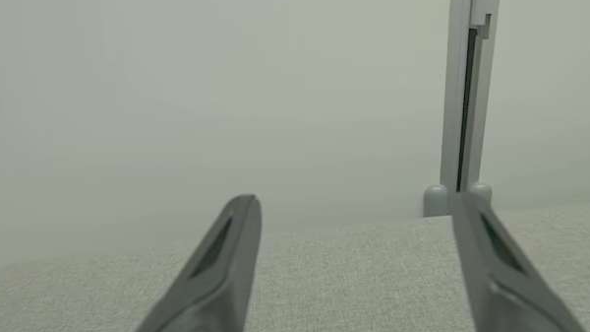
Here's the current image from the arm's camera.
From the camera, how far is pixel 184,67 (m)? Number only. 0.69
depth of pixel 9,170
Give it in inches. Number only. 30
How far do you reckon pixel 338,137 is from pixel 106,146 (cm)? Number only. 33
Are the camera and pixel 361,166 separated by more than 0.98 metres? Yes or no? No.
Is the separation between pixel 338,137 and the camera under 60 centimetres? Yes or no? No.
